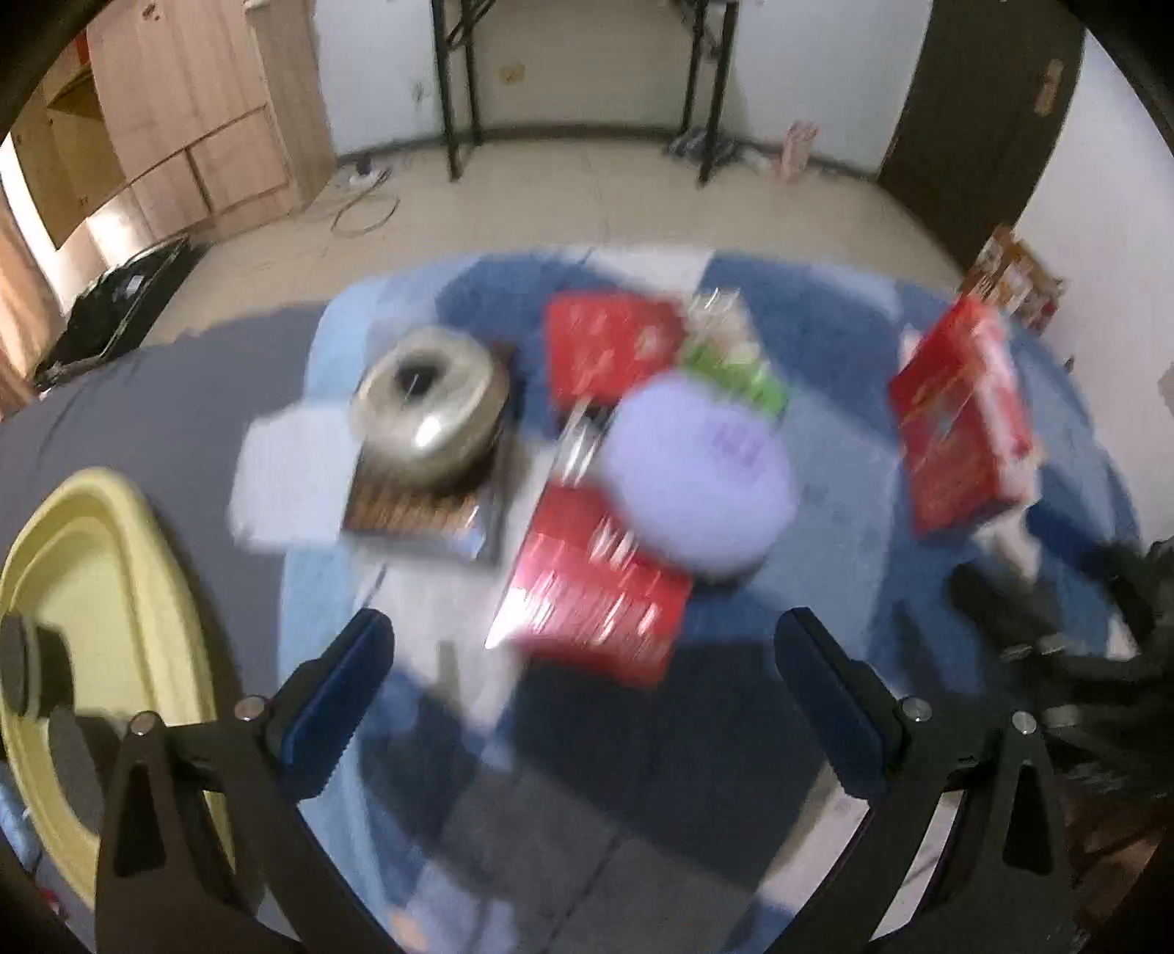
How broad is the lilac plush ball? Report lengths in m. Leave out the unit.
0.060
